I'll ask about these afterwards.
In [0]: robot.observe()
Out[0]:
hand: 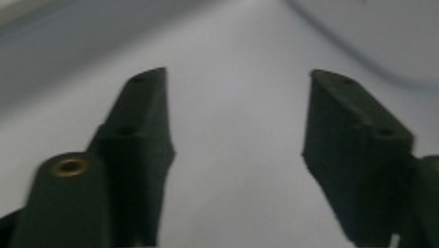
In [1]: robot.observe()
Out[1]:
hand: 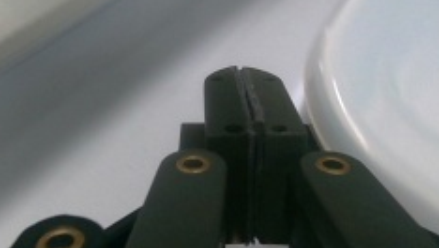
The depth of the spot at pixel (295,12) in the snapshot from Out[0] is 210 mm.
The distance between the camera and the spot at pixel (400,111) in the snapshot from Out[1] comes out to 145 mm.
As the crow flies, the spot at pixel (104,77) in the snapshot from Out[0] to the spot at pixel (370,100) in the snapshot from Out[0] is 122 mm.
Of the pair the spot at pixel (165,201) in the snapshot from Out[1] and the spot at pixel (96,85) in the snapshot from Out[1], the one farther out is the spot at pixel (96,85) in the snapshot from Out[1].
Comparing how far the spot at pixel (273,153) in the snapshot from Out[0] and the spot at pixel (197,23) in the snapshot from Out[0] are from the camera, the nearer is the spot at pixel (273,153) in the snapshot from Out[0].
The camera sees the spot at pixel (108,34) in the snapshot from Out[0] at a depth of 192 mm.
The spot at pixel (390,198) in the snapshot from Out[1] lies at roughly 71 mm from the camera.
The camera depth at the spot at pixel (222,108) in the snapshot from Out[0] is 174 mm.
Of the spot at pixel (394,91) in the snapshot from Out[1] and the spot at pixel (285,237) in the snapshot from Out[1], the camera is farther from the spot at pixel (394,91) in the snapshot from Out[1].
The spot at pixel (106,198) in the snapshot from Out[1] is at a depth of 129 mm.
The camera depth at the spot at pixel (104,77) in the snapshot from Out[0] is 178 mm.
